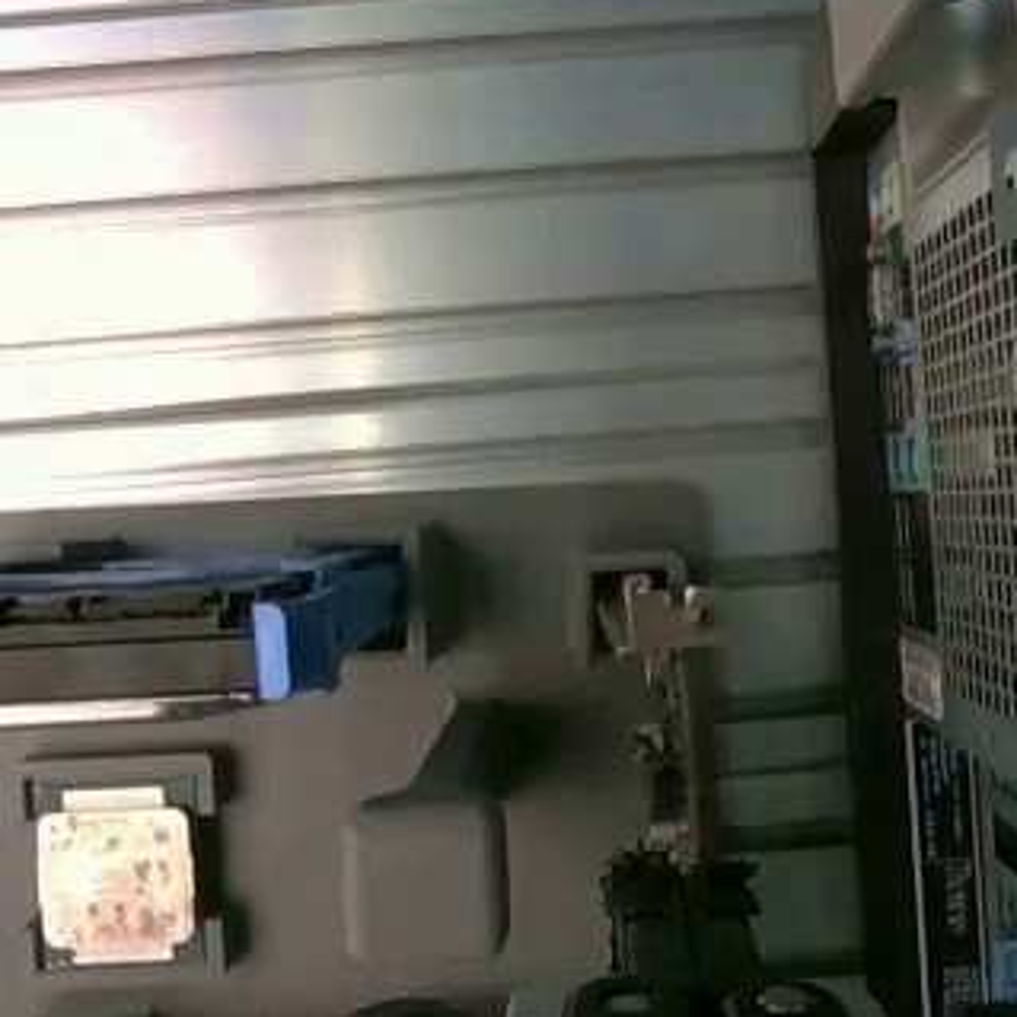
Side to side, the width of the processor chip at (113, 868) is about 0.04 metres.
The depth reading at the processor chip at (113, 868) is 0.35 metres.
